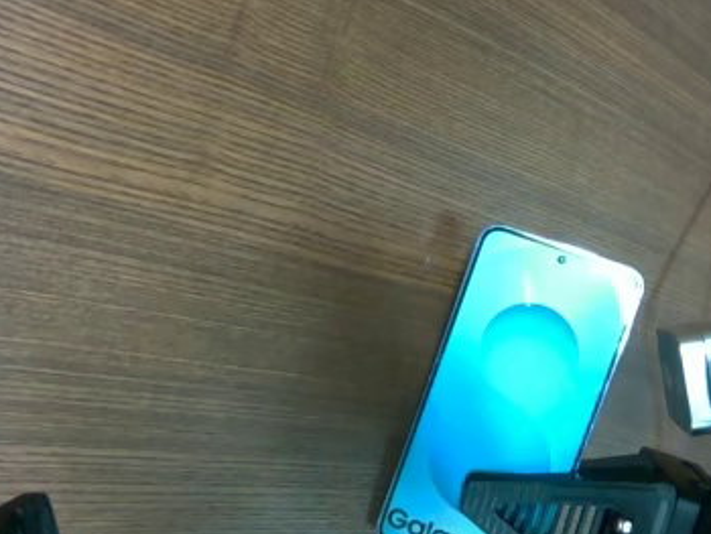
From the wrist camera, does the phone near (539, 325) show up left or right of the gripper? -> Right.
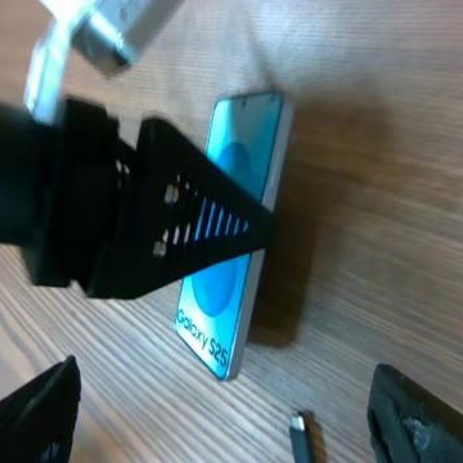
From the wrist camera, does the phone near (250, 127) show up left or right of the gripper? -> Right.
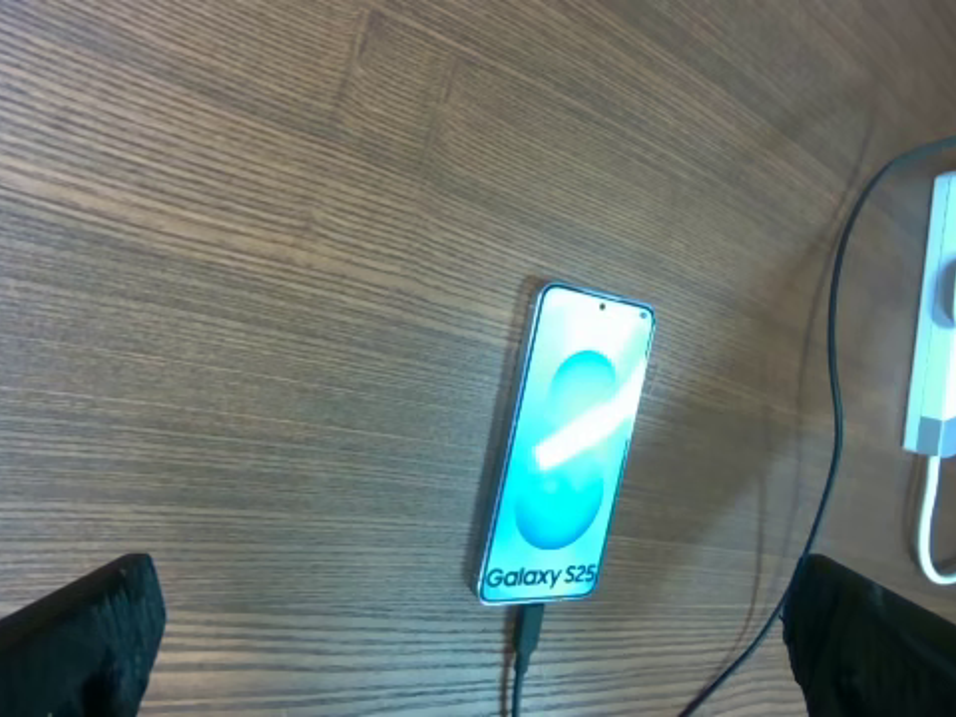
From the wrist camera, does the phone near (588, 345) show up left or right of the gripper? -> Right.
